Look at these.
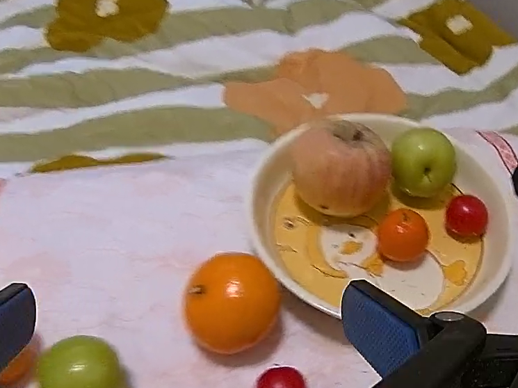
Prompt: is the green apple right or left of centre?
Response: left

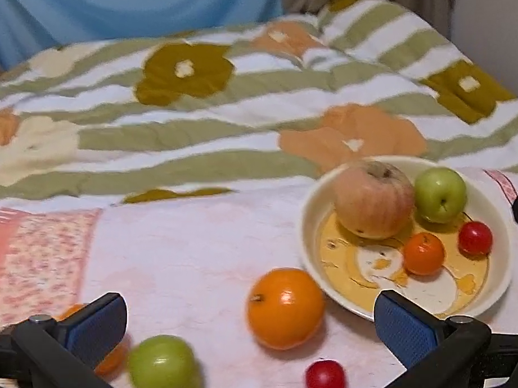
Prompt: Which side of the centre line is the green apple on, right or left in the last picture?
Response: left

